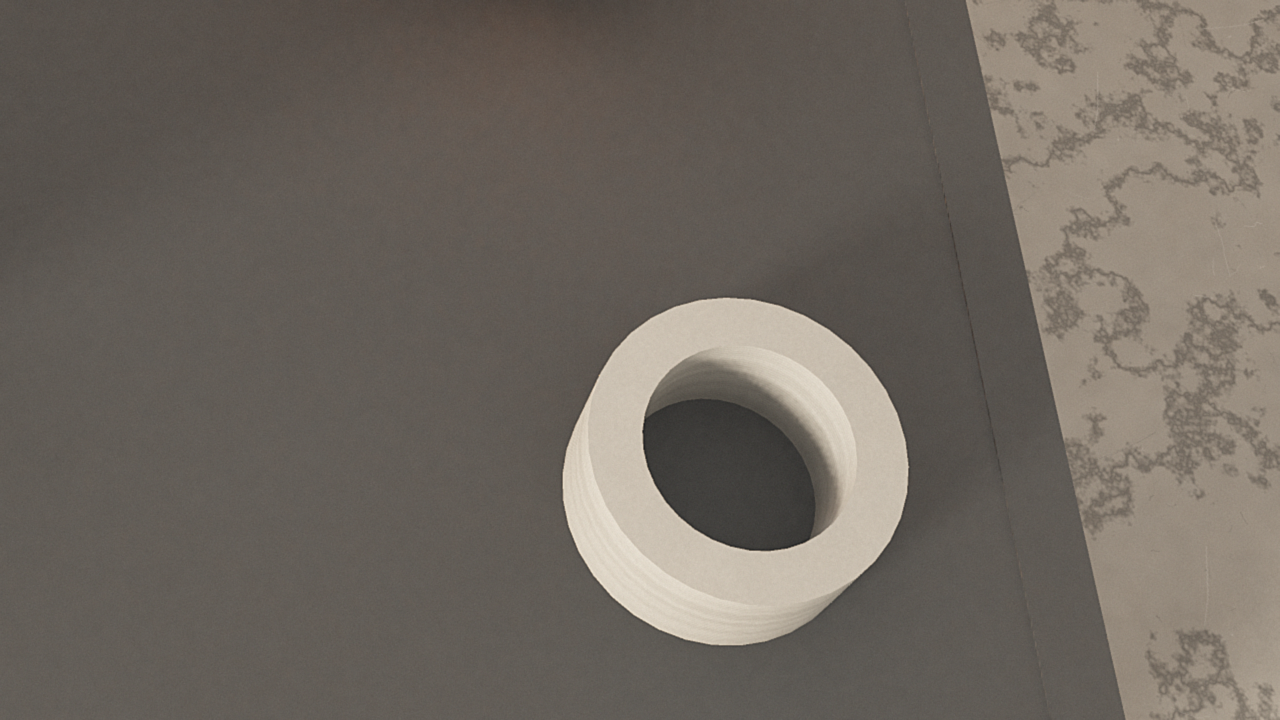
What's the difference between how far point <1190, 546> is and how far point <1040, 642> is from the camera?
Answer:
50.1 centimetres.
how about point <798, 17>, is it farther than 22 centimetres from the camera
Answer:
Yep.
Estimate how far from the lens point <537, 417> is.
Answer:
25.4 centimetres.
